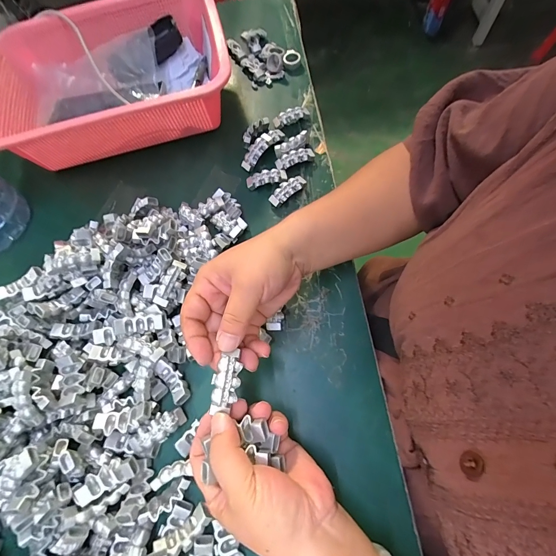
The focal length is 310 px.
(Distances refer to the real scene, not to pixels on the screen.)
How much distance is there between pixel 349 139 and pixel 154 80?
1.068 metres

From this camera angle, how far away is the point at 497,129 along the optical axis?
0.225 metres

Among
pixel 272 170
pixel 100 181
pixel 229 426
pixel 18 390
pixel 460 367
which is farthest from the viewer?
pixel 100 181

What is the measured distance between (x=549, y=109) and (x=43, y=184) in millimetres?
532

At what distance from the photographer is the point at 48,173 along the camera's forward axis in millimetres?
418

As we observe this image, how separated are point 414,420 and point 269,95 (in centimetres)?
43.9

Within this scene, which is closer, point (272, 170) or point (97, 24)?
point (272, 170)

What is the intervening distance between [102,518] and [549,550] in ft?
0.961

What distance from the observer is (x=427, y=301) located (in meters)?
0.215

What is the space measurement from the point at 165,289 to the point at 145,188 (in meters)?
0.168

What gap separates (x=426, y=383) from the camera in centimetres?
20.4

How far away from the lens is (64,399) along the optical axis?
27.4 cm

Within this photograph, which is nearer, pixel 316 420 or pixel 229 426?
pixel 229 426

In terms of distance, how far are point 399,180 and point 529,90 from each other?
106 millimetres

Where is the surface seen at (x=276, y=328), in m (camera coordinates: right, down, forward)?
(-0.002, 0.050, 0.307)

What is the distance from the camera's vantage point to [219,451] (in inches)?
8.02

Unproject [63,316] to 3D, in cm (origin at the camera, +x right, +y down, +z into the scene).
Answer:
(-22.8, 4.1, 32.9)

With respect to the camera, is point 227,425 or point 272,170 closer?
point 227,425

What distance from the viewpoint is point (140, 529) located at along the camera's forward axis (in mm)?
250

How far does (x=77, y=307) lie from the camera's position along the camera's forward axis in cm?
33.1

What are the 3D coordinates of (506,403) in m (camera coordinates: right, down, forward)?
(0.125, 0.068, 0.169)

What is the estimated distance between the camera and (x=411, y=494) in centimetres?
26.0

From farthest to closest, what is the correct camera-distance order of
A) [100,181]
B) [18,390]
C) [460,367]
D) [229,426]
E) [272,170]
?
1. [100,181]
2. [272,170]
3. [18,390]
4. [229,426]
5. [460,367]
